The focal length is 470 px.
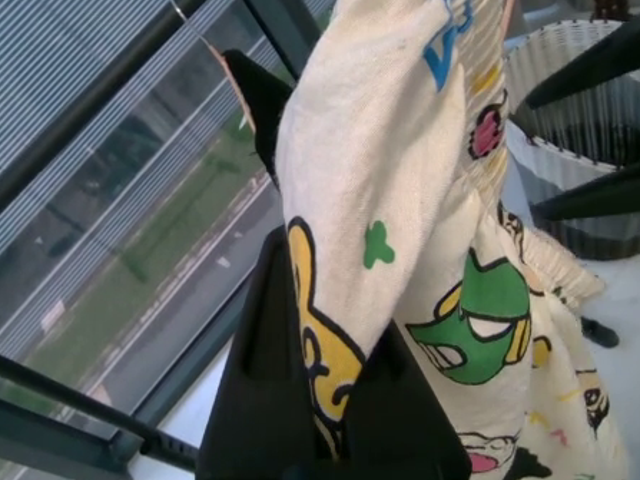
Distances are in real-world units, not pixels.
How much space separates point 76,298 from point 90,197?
0.997ft

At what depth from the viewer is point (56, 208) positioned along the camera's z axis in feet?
3.68

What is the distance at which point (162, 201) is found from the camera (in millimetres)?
1359

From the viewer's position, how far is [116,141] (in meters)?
1.19

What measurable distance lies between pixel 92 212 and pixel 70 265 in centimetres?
16.1

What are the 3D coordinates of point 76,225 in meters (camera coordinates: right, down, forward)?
(-0.656, -0.039, 1.182)

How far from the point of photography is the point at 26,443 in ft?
3.84

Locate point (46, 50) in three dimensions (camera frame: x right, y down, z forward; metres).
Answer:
(-0.624, -0.434, 0.997)

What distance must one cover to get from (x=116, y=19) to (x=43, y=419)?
115.6cm

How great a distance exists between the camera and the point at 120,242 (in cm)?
129.9

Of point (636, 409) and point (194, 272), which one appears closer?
point (636, 409)

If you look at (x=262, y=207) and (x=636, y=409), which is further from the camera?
(x=262, y=207)

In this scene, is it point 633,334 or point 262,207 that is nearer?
point 633,334

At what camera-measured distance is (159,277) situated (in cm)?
143.7

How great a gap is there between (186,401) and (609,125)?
58.51 inches

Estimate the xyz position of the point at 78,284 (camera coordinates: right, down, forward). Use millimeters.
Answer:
(-687, 126, 1244)

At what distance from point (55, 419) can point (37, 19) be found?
1.14m

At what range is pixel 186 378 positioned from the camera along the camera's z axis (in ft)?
5.01

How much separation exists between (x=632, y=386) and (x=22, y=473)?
166.4 centimetres

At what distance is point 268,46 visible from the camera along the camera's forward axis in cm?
146.9

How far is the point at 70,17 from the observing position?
1018 mm
